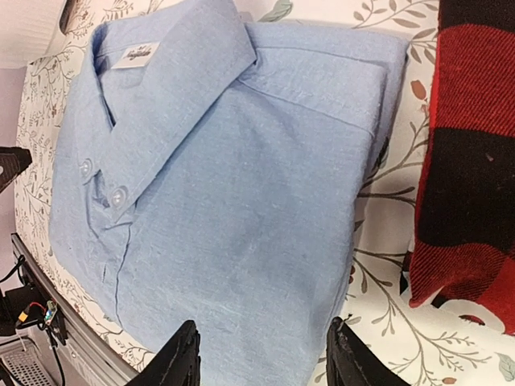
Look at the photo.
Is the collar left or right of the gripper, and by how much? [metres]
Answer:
left by 0.026
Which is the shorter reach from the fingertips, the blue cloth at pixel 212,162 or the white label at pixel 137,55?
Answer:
blue cloth
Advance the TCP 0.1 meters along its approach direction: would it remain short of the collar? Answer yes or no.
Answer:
No
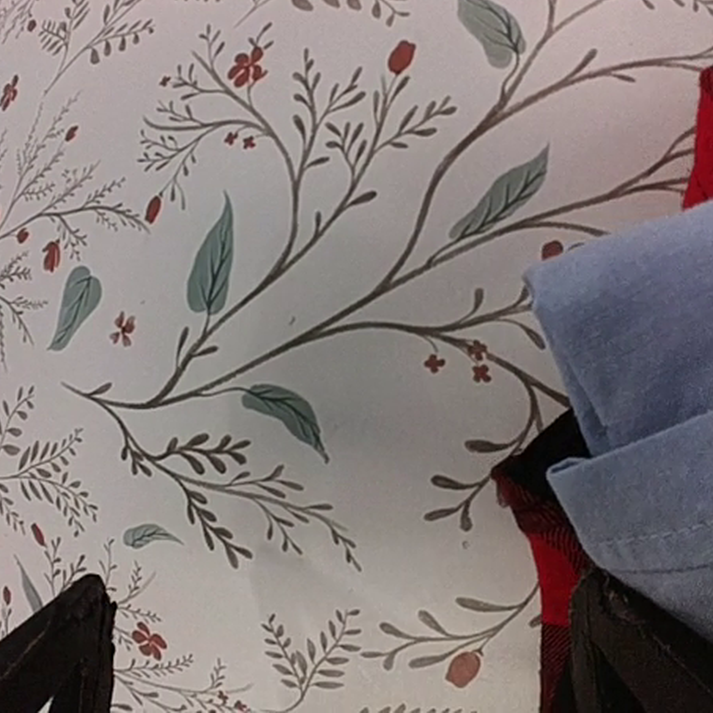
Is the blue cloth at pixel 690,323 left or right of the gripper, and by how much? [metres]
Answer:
right by 0.050
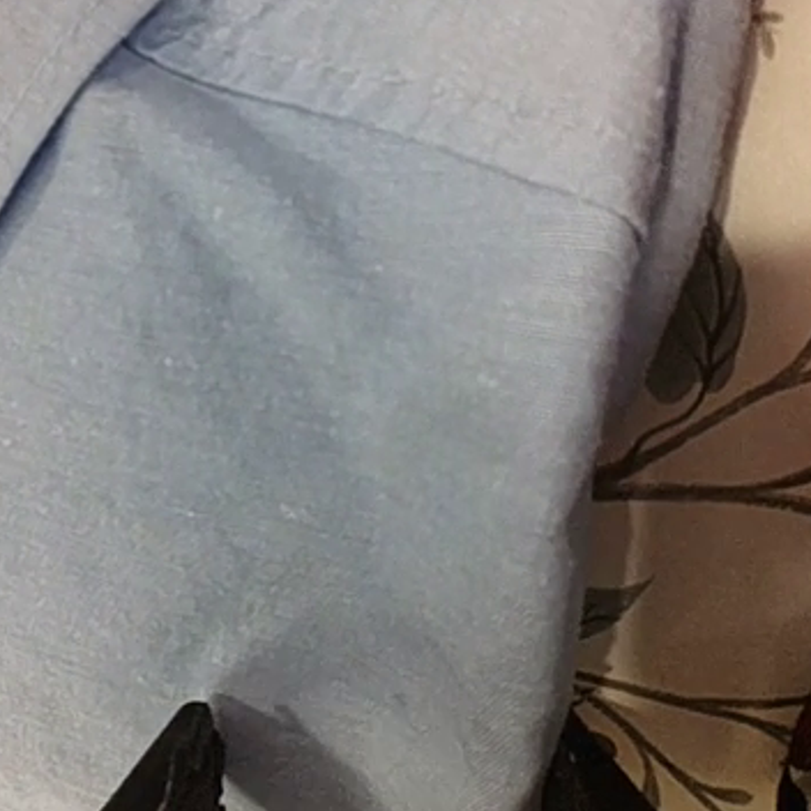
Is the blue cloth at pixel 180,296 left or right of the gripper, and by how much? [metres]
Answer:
left by 0.022
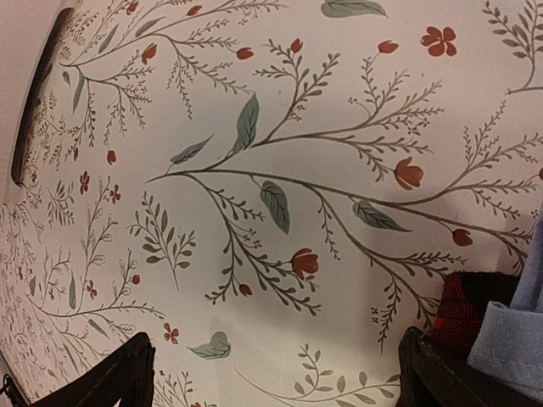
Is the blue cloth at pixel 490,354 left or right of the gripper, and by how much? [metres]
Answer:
right by 0.052
